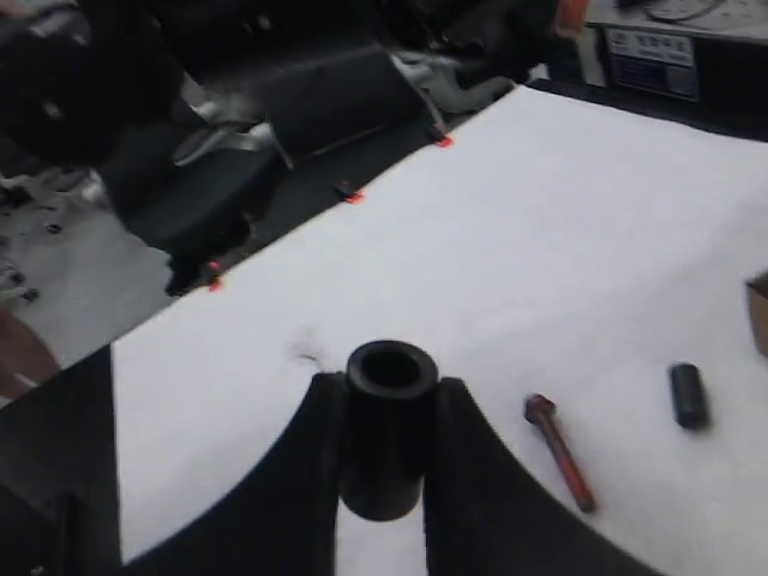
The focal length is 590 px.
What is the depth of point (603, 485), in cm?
33.0
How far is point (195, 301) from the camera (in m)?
0.701
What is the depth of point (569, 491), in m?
0.337
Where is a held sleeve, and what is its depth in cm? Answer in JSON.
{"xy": [387, 425], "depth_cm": 10.4}
